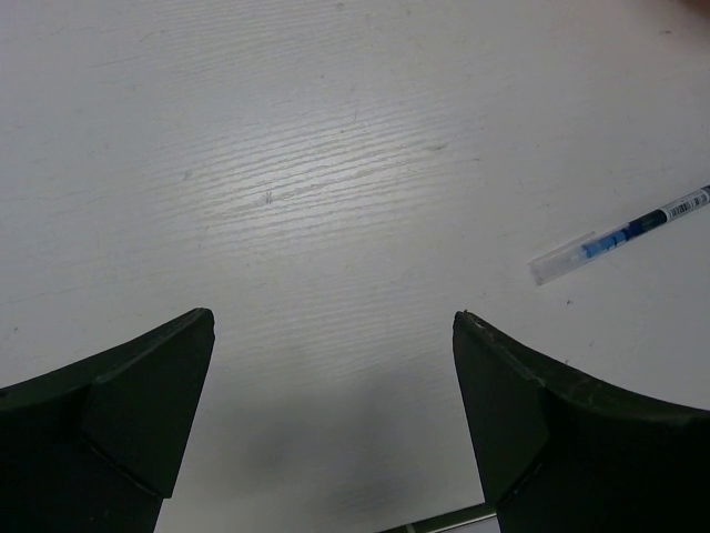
Query: how far away is the blue pen seen at column 621, row 233 from the camera in this shot
Result: ~0.252 meters
Query: How far is point column 588, row 399 from where the picture was taken?
Result: ~0.075 meters
Query: Guess how far point column 223, row 94 is from the lens.
Result: ~0.250 meters
Query: Would point column 555, row 90 be farther from the viewpoint than point column 529, row 362? Answer yes or no.
Result: Yes
Query: How far away does point column 22, row 255 sit from the point where this was shot?
Result: ~0.242 meters
Query: which one is more distant point column 165, row 408 or point column 599, row 428
Result: Point column 165, row 408
Query: If you stretched a string from point column 599, row 428 straight to the blue pen seen at column 621, row 233, how long would it be?
Result: ~0.231 meters
